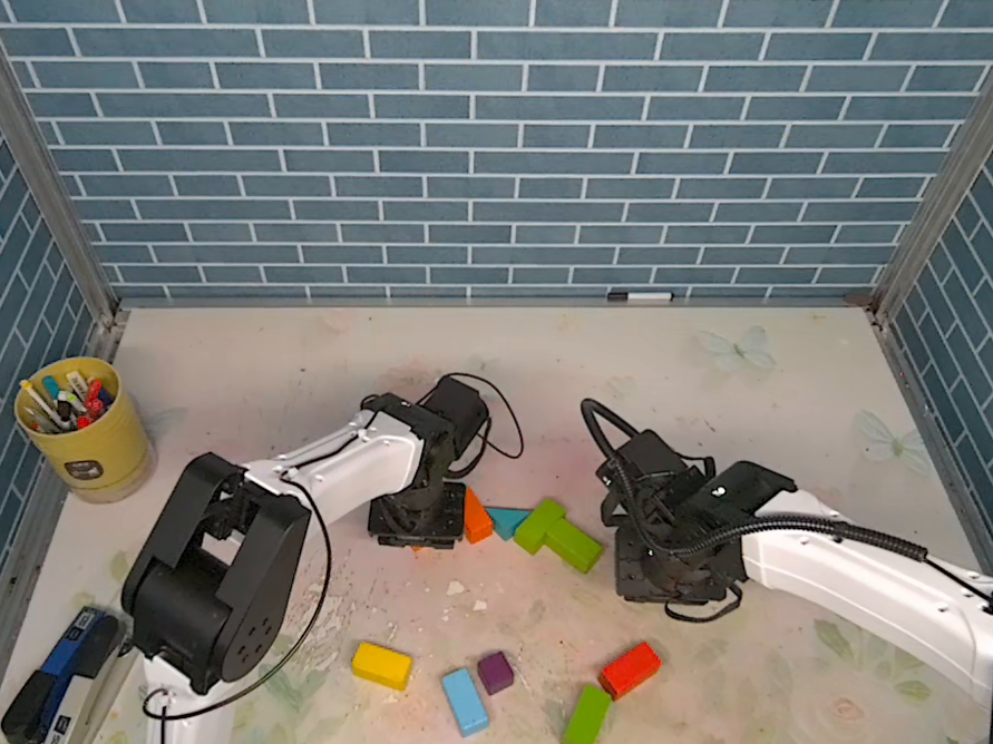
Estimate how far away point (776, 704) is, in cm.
86.6
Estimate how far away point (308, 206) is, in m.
1.143
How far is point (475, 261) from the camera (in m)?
1.218
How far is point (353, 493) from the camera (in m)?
0.623
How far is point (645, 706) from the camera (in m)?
0.863
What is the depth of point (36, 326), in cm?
109.5
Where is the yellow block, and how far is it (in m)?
(389, 668), 0.871 m
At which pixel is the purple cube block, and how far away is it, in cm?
(496, 674), 86.5 cm
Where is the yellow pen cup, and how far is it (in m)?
(77, 411), 0.982 m
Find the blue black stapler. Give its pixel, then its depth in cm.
(54, 717), 81.3 cm
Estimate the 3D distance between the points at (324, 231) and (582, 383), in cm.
42.6
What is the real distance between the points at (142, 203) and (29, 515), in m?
0.441
